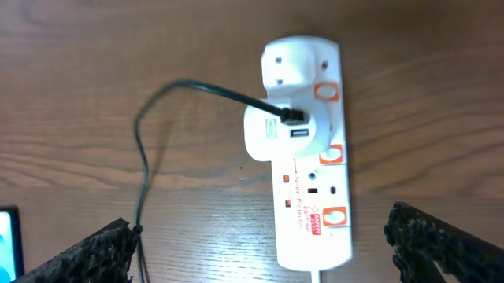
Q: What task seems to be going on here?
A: Plugging in or unplugging a cable
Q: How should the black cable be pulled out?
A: Grip it by the hard connector at its end and pull straight out, rather than tugging on the cord.
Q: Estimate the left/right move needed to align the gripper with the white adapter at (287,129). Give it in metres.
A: 0.029 m to the right
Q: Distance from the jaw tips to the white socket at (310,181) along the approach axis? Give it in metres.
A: roughly 0.119 m
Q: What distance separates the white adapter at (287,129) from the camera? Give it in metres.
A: roughly 0.197 m
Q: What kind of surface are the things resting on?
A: A brown wooden surface
